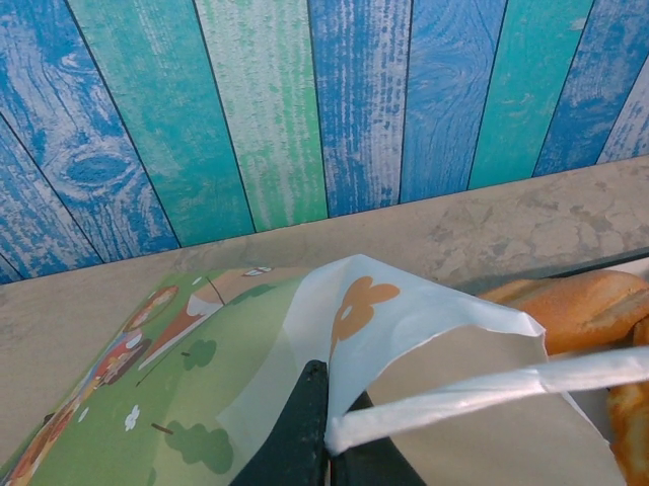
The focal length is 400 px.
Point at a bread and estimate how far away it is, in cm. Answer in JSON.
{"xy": [589, 309], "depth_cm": 31.7}
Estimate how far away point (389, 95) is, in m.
0.41
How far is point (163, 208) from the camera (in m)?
0.45
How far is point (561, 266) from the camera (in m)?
0.41
